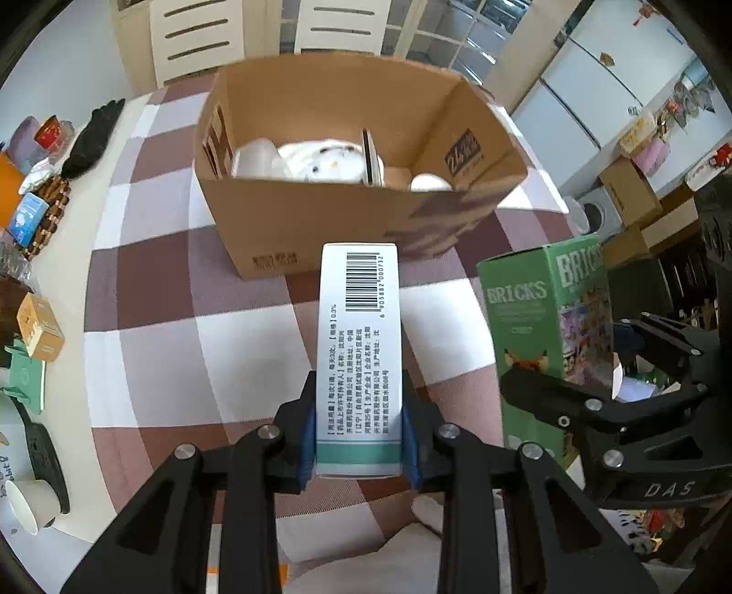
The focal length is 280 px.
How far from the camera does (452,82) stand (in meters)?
0.21

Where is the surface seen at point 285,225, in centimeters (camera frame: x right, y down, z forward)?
(-4.8, -4.9, 17.7)

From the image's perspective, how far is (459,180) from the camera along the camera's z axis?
0.851 ft

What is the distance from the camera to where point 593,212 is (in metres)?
1.17

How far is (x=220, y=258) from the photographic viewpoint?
10.71 inches

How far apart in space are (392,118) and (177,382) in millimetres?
354

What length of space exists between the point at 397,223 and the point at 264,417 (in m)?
0.20

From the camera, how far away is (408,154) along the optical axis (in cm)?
32.2

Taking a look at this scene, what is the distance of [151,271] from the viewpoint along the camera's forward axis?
253mm

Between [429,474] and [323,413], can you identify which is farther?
[323,413]

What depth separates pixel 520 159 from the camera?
17.9 cm

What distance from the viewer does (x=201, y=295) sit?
0.846 feet

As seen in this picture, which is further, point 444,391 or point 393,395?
point 444,391

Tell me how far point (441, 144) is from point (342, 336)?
27.1 centimetres

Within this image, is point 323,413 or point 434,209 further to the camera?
point 434,209

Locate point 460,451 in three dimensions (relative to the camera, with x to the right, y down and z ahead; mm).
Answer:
(29, 43, 68)

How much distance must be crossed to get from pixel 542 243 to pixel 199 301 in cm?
48.1
